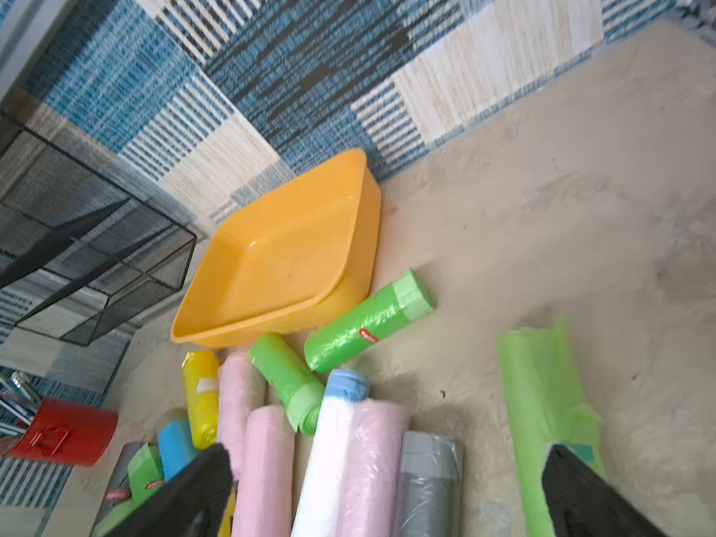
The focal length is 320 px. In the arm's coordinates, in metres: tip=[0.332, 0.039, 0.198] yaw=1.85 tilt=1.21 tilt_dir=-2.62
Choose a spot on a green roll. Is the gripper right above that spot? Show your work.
Green roll: pixel (540, 397)
Where the gripper would land: (518, 517)
Error right in the image ≈ 0.031 m
Error up in the image ≈ 0.058 m
Image right, in the arm's axes = (cos(yaw), sin(yaw)) = (cos(1.85), sin(1.85)) = (-0.276, 0.961)
Image up, in the arm's axes = (-sin(yaw), cos(yaw)) = (-0.961, -0.276)
Move = error right × image right + error up × image up = 0.031 × (-0.276, 0.961) + 0.058 × (-0.961, -0.276) = (-0.064, 0.014) m
Target = tip + move = (0.332, 0.039) + (-0.064, 0.014) = (0.268, 0.053) m
Distance to move = √((-0.064)² + 0.014²) = 0.066 m
Lined up (within 0.02 m)? 0.066 ≥ 0.02, so no
